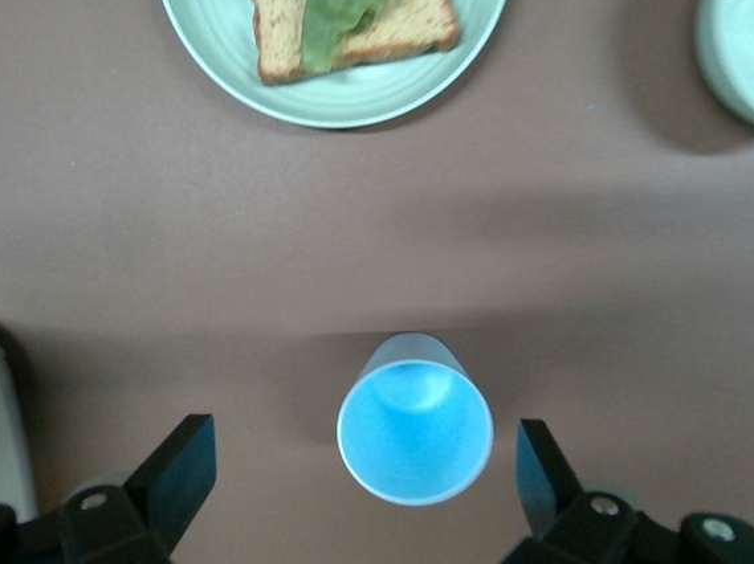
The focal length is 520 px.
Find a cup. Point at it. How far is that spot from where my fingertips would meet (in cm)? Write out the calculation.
Where the fingertips would meet: at (366, 445), depth ≈ 16.4 cm
Cup: at (414, 425), depth ≈ 32.8 cm
Forward = object depth − fingertip depth = 32.8 − 16.4 = 16.4 cm
Right of the fingertips ≈ 2.0 cm
Down from the fingertips ≈ 4.9 cm
Total distance = √(forward² + right² + down²) = √(16.4² + 2.0² + 4.9²) = 17.2 cm
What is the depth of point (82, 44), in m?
0.31
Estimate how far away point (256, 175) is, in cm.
32.1
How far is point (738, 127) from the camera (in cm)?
31.4
